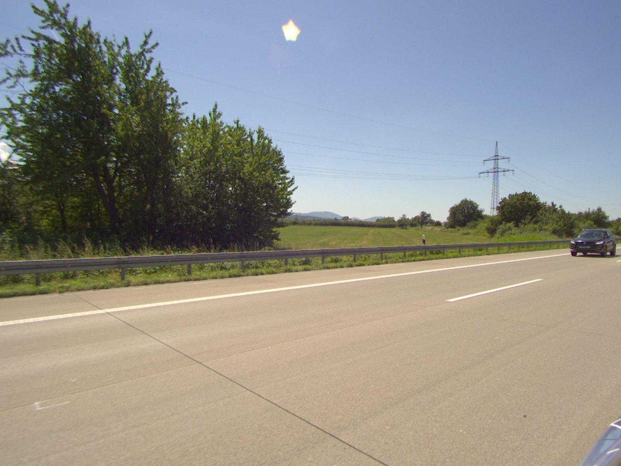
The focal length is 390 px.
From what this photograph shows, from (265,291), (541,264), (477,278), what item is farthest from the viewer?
(541,264)

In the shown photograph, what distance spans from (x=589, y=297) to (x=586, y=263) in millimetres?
11125

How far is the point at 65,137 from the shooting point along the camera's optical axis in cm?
1762

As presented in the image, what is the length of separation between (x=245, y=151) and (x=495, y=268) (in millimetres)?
16737

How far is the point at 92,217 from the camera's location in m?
24.4

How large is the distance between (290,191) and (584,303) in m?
18.4

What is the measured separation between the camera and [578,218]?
6693 cm

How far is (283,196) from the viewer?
25060 mm

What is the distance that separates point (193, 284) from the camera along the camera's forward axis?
1072 centimetres

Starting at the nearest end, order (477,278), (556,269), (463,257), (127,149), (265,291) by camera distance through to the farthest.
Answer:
(265,291), (477,278), (556,269), (127,149), (463,257)

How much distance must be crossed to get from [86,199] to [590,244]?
98.6 feet

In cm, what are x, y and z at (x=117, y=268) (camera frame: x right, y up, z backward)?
(-664, -118, -1345)

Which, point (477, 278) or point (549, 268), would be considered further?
point (549, 268)

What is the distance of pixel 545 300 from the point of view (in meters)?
8.22

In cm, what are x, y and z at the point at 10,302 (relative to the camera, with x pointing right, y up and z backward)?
(-622, -137, -810)

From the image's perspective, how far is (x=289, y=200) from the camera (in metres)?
26.0

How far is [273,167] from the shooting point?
935 inches

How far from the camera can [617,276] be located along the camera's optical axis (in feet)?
42.3

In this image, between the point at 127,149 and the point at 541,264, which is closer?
the point at 541,264

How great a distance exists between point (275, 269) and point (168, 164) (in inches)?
482

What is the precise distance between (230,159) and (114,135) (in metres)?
6.49

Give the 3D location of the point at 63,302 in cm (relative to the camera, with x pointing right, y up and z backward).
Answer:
(-506, -137, -800)

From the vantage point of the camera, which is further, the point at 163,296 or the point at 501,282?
the point at 501,282
